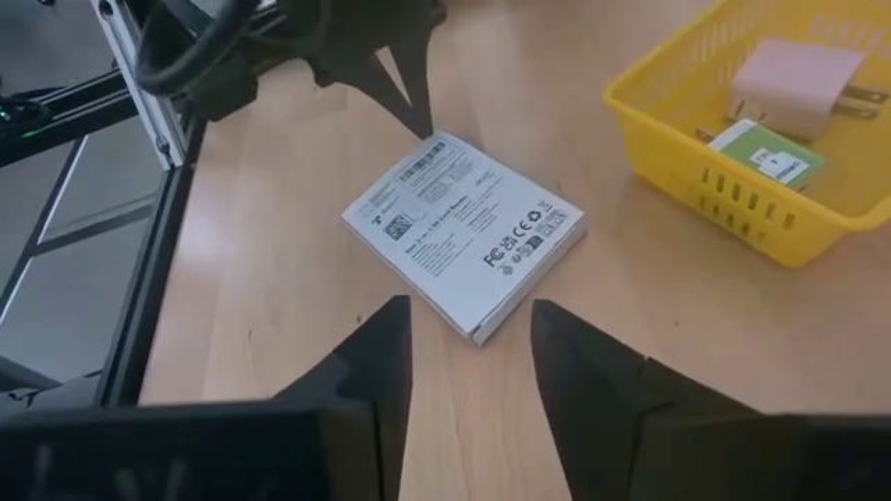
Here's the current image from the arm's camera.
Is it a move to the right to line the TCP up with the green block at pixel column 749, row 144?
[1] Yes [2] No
[1]
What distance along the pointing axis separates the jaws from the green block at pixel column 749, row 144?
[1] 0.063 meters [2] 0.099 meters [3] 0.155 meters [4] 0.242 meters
[2]
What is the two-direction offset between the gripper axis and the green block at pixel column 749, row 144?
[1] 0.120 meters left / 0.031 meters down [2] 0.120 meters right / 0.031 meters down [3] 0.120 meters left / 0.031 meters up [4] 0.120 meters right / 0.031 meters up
[4]
